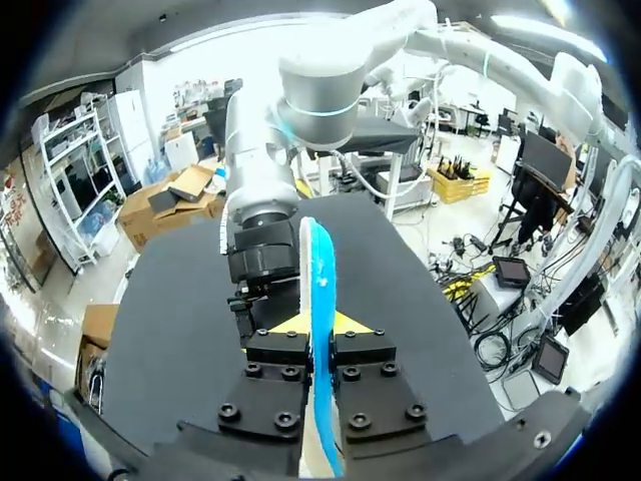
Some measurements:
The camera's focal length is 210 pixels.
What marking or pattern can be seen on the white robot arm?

The white arm has thin pale blue-green rings around its joints.

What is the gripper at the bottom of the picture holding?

A thin, flat blue and white item

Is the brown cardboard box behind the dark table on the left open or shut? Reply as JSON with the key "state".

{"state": "open"}

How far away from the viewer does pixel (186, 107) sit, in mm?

3145

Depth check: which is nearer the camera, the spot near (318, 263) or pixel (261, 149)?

spot near (318, 263)

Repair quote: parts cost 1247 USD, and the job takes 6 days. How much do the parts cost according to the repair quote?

1247 USD

